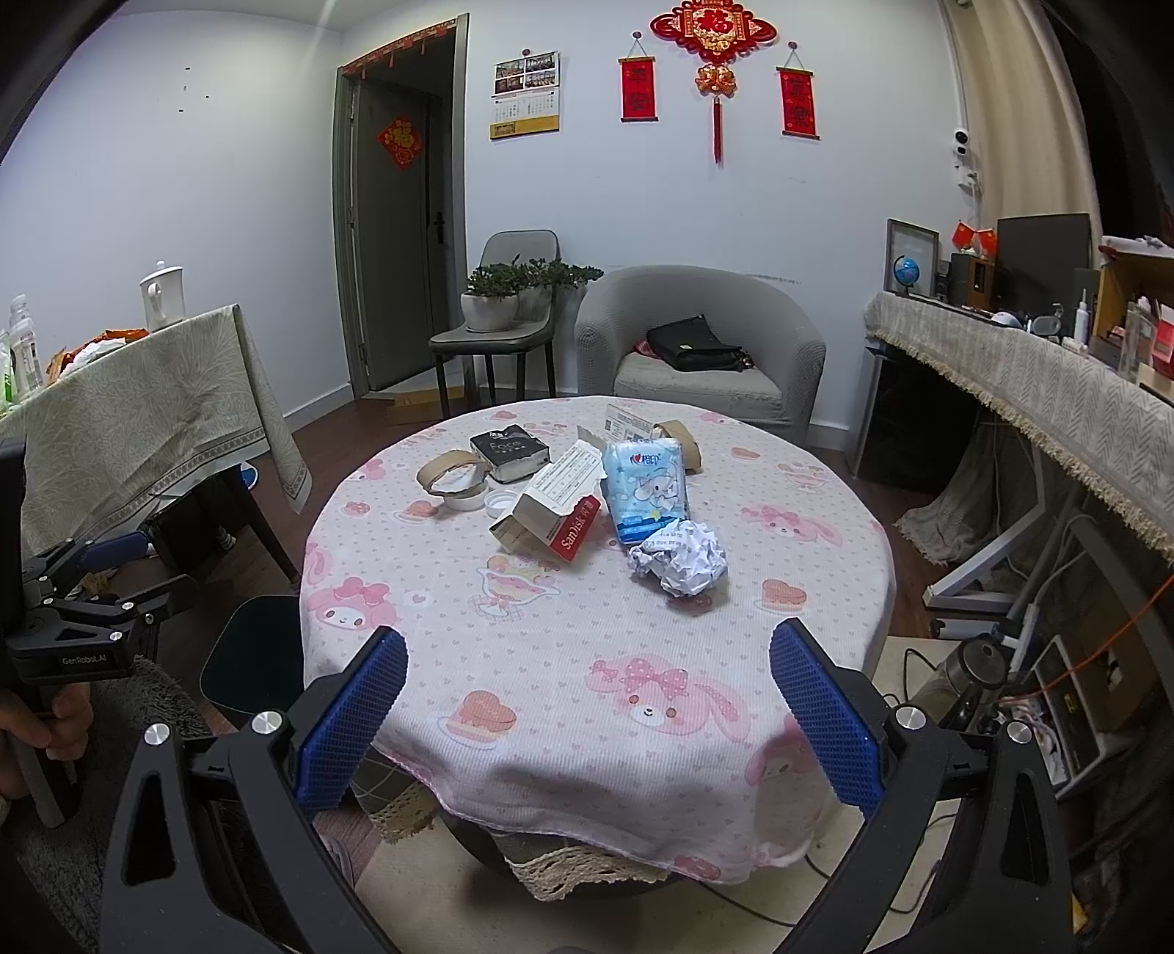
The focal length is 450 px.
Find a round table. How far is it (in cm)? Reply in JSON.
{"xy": [514, 632], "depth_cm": 24.6}
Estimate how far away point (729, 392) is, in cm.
117.6
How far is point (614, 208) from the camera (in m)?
1.527
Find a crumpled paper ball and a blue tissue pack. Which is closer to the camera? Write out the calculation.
Crumpled paper ball: pixel (681, 556), depth ≈ 25.5 cm
Blue tissue pack: pixel (646, 485), depth ≈ 30.9 cm
Depths: 25.5 < 30.9
Answer: crumpled paper ball
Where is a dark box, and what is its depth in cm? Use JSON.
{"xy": [511, 453], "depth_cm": 40.7}
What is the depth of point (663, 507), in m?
0.307
